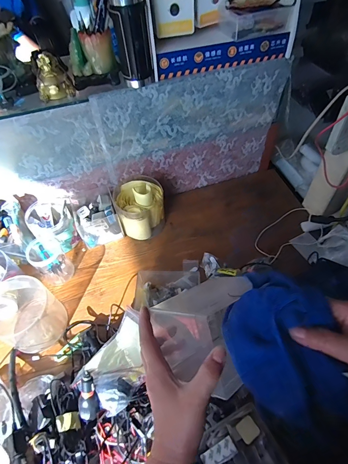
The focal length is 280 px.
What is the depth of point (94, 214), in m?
0.707
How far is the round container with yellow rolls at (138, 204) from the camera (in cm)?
76.1
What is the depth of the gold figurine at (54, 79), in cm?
57.1
